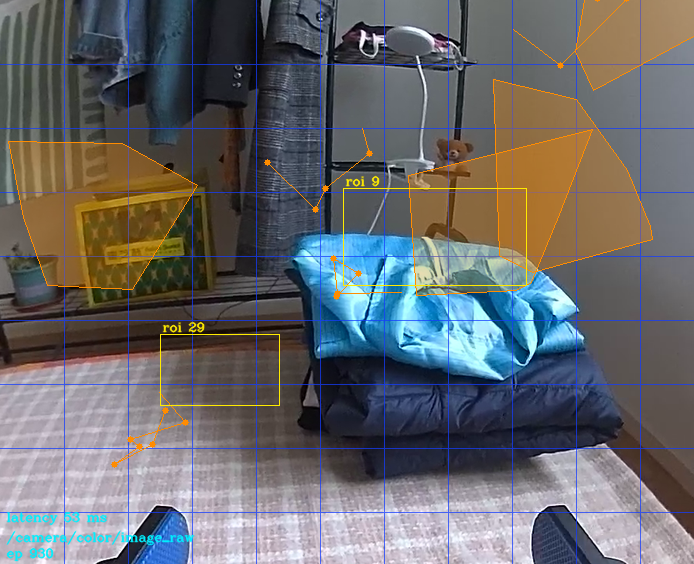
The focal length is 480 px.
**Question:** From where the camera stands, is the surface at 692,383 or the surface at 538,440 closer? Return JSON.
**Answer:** {"value": "surface at 538,440"}

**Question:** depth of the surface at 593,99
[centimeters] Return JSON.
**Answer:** {"value_cm": 112.7}

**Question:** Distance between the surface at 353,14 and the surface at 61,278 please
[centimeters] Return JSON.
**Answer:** {"value_cm": 121.4}

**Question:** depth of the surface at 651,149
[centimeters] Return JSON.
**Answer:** {"value_cm": 93.4}

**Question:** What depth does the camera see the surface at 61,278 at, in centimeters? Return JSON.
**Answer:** {"value_cm": 127.4}

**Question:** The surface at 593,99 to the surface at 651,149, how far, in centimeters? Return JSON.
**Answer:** {"value_cm": 27.1}

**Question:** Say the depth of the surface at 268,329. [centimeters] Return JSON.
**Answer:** {"value_cm": 143.6}

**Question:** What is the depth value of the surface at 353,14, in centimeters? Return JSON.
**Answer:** {"value_cm": 139.1}

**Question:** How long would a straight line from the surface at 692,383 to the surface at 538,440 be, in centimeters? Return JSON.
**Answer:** {"value_cm": 68.9}

